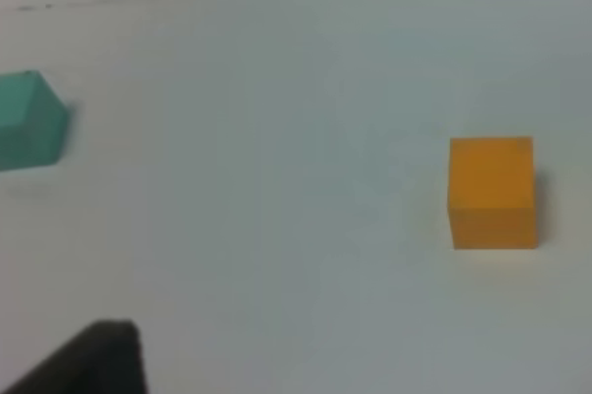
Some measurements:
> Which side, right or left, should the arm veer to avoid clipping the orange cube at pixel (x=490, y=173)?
Left
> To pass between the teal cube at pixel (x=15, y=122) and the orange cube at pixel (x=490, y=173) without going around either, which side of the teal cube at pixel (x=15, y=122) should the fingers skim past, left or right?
Right
